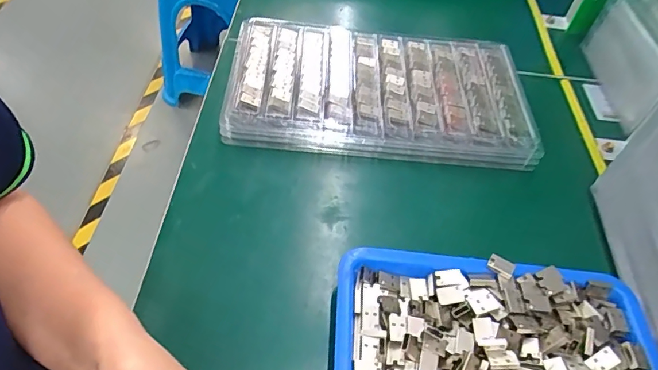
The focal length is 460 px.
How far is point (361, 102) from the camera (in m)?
0.454
